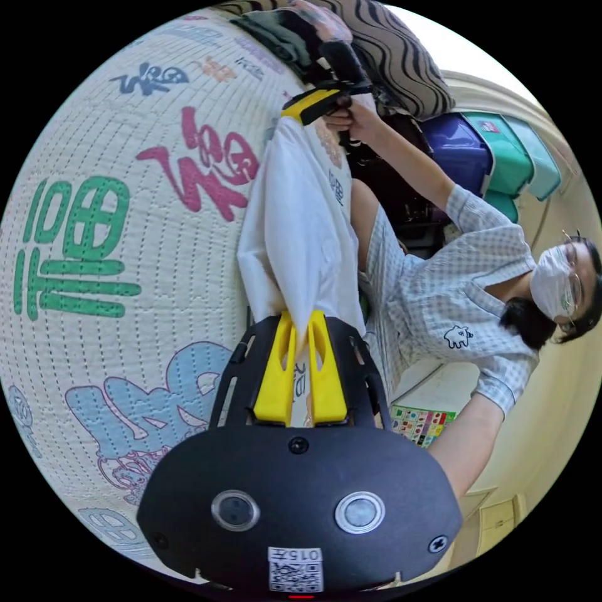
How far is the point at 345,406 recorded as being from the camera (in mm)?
63

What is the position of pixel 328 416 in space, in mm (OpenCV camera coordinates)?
(9, 42, 60)

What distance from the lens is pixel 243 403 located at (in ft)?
0.206

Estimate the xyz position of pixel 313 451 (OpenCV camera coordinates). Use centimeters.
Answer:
(0.3, 4.4, 4.4)

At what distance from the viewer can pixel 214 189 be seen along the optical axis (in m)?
0.089

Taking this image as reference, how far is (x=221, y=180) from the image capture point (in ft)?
0.299

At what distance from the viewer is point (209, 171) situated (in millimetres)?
83

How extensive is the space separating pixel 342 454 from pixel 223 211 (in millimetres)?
136

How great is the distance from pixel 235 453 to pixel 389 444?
5.0 cm

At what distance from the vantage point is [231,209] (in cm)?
10.2

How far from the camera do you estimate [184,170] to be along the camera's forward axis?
6.9cm

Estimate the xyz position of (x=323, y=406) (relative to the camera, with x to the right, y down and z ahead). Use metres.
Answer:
(0.007, 0.039, 0.064)

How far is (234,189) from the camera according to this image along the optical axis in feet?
0.331

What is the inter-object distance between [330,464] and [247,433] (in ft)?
0.094

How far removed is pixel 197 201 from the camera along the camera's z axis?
81mm

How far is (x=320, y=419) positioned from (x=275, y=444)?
21 millimetres
